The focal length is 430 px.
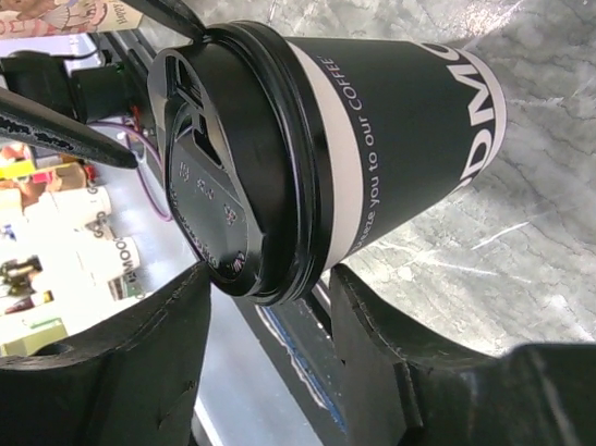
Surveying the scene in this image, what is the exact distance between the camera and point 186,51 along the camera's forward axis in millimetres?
114

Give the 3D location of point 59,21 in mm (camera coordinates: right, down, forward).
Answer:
(-231, -196, 402)

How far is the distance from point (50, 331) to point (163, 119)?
8.458 feet

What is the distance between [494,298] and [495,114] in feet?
0.289

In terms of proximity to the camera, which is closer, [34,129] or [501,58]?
[34,129]

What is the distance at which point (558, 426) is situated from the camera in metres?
0.031

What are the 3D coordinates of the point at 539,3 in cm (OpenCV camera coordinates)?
(8.6, -7.8, 15.2)

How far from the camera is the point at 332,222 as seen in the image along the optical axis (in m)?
0.113

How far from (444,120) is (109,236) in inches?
36.72

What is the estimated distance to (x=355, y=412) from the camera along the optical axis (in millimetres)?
93

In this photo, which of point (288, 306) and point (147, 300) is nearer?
point (147, 300)

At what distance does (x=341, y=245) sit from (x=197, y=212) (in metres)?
0.052

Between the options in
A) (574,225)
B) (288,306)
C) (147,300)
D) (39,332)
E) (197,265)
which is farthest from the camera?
(39,332)

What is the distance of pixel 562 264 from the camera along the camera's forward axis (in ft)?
0.567

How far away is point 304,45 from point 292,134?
0.037 metres

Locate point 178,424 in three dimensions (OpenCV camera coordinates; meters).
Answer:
(-0.028, 0.047, 0.099)

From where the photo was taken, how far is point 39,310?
2.396m

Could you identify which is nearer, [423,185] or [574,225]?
[423,185]

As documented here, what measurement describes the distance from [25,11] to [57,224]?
552 mm

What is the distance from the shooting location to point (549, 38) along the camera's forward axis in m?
0.152

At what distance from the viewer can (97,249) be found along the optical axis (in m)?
0.767

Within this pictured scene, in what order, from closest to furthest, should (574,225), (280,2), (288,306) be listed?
1. (574,225)
2. (280,2)
3. (288,306)

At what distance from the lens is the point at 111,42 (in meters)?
0.541
